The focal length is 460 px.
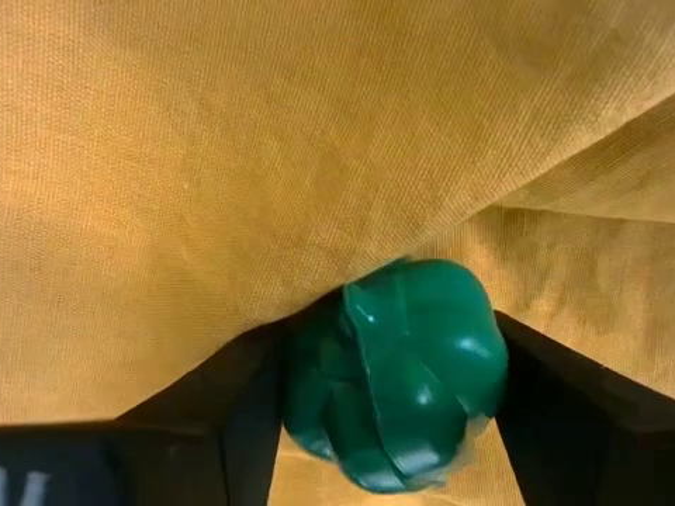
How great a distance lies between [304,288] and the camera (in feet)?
0.293

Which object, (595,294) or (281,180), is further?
(595,294)

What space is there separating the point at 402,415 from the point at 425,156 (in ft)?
0.144

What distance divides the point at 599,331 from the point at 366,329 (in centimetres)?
7.1

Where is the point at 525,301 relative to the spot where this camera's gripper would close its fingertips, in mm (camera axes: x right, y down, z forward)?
(34, -6, 6)

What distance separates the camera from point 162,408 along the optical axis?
0.064 meters

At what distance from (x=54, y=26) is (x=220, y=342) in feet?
0.213

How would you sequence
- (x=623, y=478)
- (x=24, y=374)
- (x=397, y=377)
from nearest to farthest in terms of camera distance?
(x=623, y=478) → (x=397, y=377) → (x=24, y=374)

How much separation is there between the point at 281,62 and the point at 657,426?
75 millimetres

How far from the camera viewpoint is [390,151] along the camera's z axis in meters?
0.074

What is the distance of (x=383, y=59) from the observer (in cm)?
7.0

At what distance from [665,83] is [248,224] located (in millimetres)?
69

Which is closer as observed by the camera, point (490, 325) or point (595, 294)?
point (490, 325)

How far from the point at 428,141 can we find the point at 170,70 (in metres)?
0.046

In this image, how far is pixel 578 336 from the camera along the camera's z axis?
117mm

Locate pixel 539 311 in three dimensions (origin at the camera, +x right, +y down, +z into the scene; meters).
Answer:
(0.052, 0.015, 0.116)

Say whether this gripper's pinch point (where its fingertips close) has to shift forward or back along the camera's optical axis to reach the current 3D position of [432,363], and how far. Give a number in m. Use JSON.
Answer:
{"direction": "back", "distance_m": 0.028}

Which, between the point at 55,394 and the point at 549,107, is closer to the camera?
the point at 549,107

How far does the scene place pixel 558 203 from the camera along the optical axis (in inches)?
3.85

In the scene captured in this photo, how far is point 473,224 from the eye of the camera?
0.107 metres

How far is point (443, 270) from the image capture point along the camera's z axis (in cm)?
9.0

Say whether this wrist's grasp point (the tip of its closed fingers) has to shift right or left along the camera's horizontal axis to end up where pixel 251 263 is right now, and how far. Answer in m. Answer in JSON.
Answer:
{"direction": "left", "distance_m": 0.030}

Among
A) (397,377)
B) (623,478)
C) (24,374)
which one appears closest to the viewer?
(623,478)

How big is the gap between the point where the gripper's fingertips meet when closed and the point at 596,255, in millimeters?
54

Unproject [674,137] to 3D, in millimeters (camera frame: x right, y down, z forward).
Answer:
(62, -21, 82)

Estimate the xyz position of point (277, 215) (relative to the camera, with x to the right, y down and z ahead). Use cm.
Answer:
(-1.1, -0.7, 8.5)

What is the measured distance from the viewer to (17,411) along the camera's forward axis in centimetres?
10.5
